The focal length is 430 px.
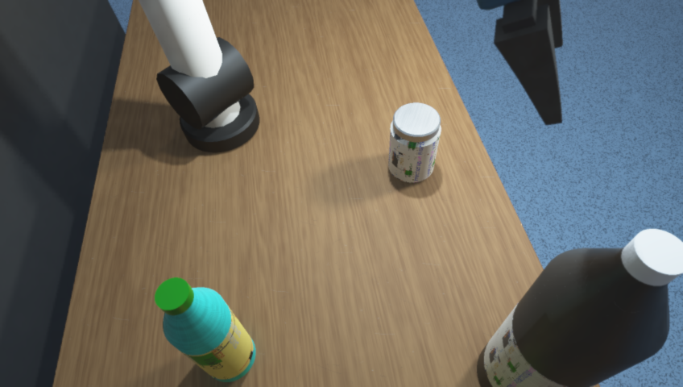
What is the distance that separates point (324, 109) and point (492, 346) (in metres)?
0.491

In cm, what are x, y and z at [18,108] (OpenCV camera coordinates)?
(-57.5, -15.1, 77.0)

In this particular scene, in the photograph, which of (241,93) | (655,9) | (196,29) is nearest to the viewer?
(196,29)

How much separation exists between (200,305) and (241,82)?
1.298 feet

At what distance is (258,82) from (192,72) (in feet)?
0.702

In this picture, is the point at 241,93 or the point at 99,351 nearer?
the point at 99,351

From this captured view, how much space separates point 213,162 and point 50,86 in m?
0.442

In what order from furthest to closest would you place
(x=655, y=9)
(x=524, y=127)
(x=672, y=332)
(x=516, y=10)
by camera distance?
(x=655, y=9) → (x=524, y=127) → (x=672, y=332) → (x=516, y=10)

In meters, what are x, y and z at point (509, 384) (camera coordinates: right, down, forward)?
(0.165, 0.188, 0.425)

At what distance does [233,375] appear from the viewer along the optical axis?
0.501 metres

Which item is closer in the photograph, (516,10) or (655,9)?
(516,10)

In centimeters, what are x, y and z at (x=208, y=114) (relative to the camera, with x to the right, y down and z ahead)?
(-20.4, -12.0, 66.2)

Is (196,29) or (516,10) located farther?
(196,29)

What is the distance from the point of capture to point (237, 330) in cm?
46.0

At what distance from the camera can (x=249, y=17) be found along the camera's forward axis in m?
0.961

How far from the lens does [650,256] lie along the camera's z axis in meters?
0.252

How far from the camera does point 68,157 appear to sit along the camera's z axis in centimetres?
90.0

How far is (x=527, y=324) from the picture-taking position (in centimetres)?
34.9

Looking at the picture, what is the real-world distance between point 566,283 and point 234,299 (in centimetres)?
41.5

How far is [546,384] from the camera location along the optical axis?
0.370m

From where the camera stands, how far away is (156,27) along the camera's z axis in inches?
22.75

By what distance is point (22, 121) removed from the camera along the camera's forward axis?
0.773 metres

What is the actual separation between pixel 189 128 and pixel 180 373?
38.4cm
